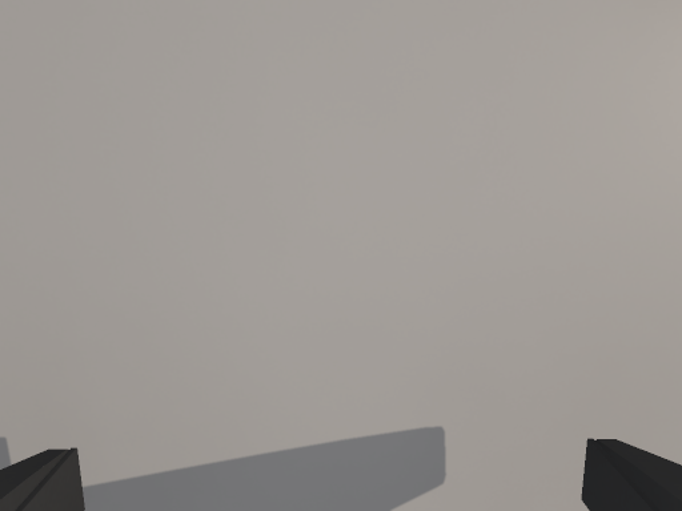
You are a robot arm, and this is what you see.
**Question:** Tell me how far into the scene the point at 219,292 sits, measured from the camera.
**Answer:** 9.6 centimetres

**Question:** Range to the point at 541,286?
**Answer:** 10.0 centimetres

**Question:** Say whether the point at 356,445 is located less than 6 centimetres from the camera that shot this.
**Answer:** nope

